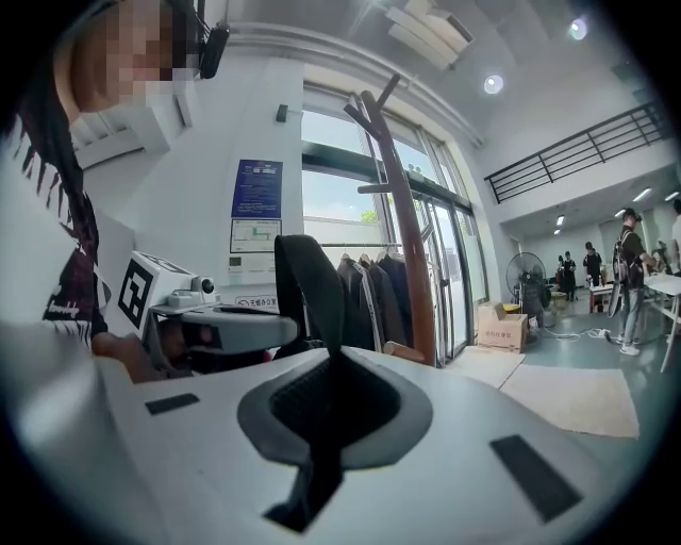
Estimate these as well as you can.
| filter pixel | No filter in view. |
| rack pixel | x=410, y=250 |
